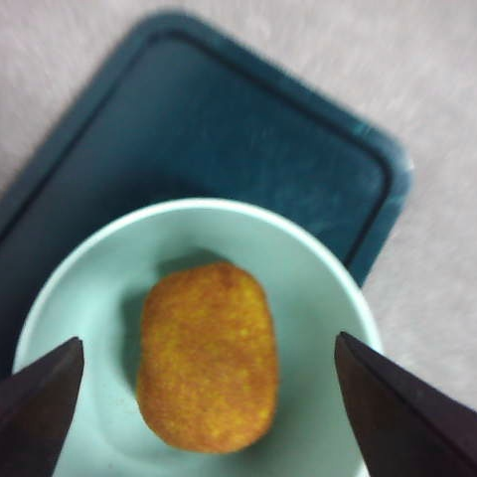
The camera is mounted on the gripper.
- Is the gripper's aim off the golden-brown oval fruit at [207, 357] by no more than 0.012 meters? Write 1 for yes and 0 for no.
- 0
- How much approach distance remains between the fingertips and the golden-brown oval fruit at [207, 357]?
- 30 millimeters more.
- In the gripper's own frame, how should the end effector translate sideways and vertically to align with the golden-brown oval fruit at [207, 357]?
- It's 2 millimeters to the left and 24 millimeters down in the gripper's frame.
